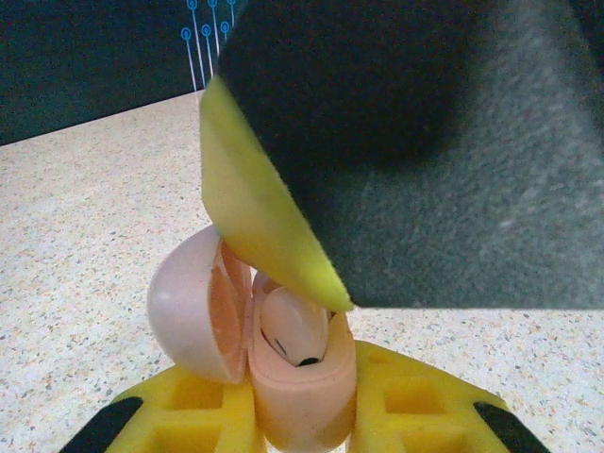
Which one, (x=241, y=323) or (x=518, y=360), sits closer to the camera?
(x=241, y=323)

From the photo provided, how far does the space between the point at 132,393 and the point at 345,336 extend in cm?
3.9

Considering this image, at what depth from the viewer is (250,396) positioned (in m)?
0.062

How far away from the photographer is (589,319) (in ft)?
0.843

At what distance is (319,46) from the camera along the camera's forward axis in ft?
0.123

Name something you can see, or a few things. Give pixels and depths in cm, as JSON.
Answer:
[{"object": "pale earbud", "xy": [293, 326], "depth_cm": 6.4}, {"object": "pink charging case", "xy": [300, 401], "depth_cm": 6.0}]

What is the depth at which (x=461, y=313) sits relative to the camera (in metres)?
0.258

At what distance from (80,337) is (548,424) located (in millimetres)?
285

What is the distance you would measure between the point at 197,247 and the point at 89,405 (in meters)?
0.191

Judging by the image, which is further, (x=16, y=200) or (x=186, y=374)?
(x=16, y=200)

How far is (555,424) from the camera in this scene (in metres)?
0.201

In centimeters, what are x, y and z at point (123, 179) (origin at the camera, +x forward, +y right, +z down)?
(38.7, -19.0, -4.9)

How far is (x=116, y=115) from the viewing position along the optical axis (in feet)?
1.709

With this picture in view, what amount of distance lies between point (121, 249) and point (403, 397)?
0.954 feet

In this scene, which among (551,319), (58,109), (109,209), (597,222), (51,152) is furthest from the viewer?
(58,109)

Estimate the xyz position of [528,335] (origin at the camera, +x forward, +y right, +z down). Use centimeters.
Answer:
(24.5, 15.3, 7.4)

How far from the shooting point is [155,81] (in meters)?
0.552

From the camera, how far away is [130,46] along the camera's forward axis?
0.506 metres
